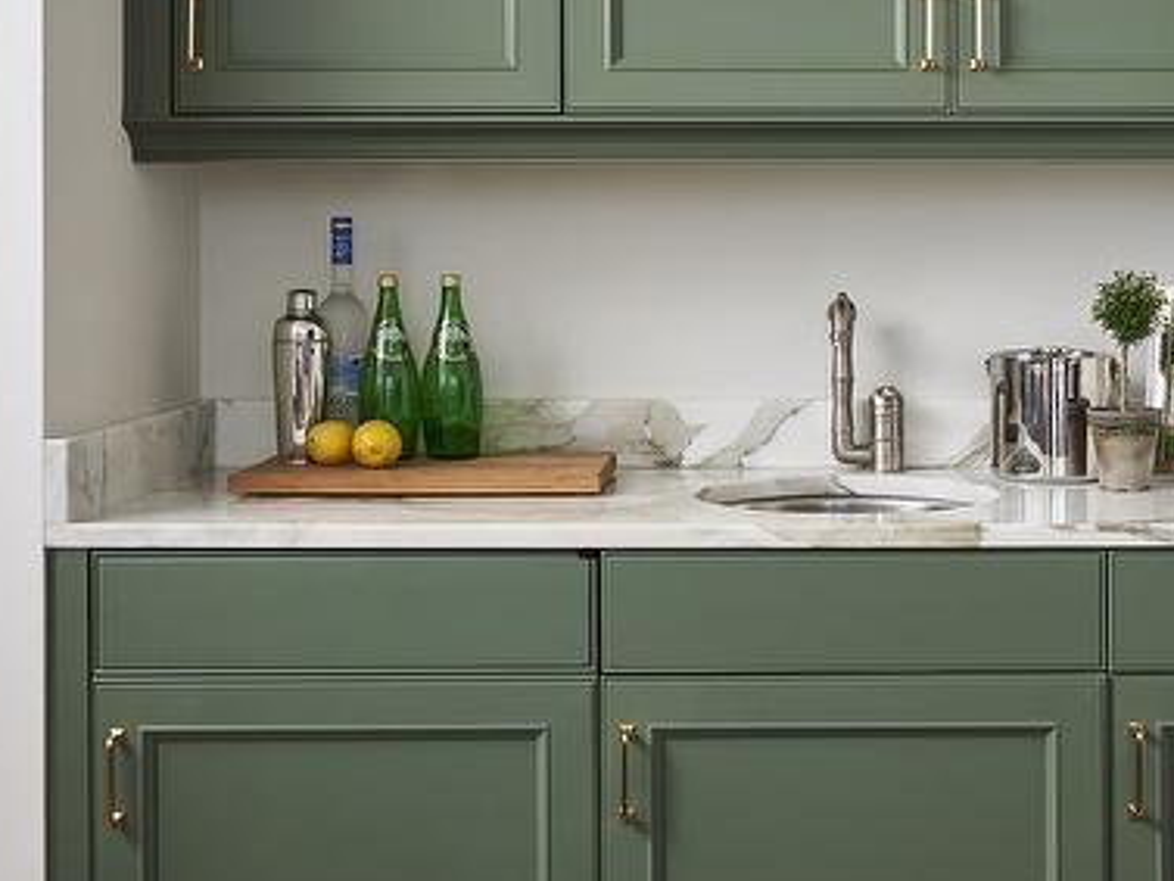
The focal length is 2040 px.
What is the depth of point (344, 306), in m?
3.015
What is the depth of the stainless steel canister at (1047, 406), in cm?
296.1
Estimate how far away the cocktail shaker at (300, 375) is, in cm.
295.3
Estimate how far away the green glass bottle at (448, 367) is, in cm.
295.9
